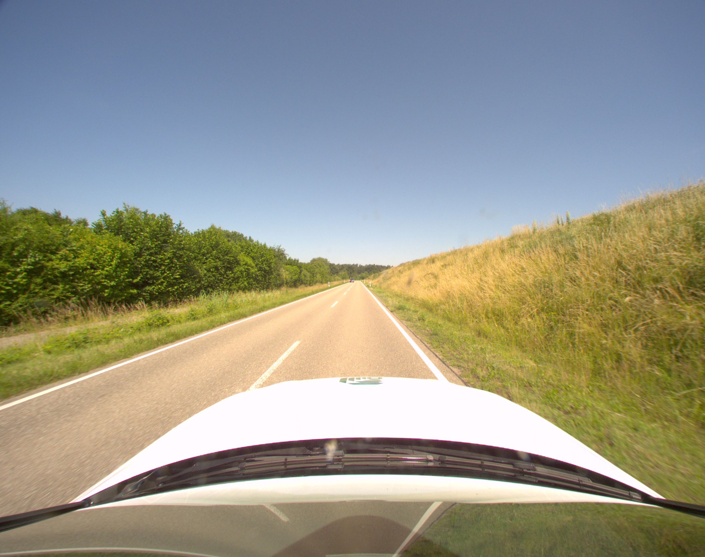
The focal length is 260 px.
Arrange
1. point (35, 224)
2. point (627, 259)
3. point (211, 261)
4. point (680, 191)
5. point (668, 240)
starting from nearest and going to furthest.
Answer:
1. point (668, 240)
2. point (627, 259)
3. point (680, 191)
4. point (35, 224)
5. point (211, 261)

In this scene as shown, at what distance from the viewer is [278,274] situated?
132 ft

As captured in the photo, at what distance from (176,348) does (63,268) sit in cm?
1034

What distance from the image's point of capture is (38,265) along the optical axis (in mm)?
10528

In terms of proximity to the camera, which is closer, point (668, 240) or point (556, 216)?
point (668, 240)

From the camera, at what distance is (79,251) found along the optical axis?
11761 millimetres

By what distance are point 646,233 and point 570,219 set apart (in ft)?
27.7

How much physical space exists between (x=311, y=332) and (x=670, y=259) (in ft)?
28.4

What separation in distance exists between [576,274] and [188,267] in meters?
22.4

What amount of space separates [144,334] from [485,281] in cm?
1182

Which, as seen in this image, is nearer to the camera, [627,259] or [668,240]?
[668,240]

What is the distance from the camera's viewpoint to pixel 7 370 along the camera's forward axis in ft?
13.9

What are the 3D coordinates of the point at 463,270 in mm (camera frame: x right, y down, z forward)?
(6739, -395, 16820)

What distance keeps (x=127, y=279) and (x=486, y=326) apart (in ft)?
56.4

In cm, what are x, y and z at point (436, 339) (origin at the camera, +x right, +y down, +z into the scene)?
(192, 150, 640)

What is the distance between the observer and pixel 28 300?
34.1ft

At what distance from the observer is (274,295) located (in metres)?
21.9

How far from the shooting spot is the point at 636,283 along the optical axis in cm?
593

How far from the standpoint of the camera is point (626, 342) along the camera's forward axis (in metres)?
4.81

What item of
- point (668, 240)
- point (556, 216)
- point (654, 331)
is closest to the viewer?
point (654, 331)

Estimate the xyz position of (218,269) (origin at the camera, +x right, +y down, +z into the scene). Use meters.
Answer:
(-12.62, -0.71, 23.94)

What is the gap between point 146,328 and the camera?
26.5 feet

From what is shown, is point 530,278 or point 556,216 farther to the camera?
point 556,216
